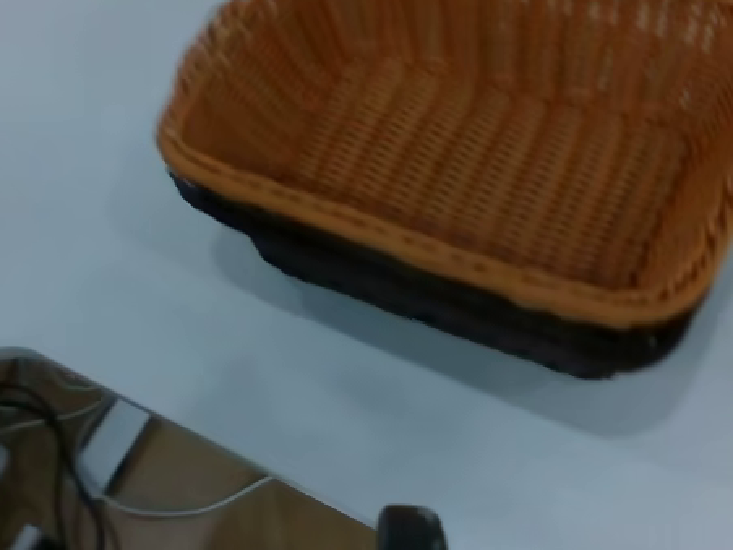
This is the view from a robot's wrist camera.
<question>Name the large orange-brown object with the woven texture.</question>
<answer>It is a basket.</answer>
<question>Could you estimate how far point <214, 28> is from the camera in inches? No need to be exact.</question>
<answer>22 inches</answer>
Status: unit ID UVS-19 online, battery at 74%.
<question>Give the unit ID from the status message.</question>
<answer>UVS-19</answer>
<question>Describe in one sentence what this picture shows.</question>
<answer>An orange-brown woven basket sits on top of a dark one on a white surface, with some cables visible below the surface's edge.</answer>
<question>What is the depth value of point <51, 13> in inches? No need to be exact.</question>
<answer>30 inches</answer>
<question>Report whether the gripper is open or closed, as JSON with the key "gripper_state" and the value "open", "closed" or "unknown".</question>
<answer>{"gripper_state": "unknown"}</answer>
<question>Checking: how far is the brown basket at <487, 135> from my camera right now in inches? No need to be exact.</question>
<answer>24 inches</answer>
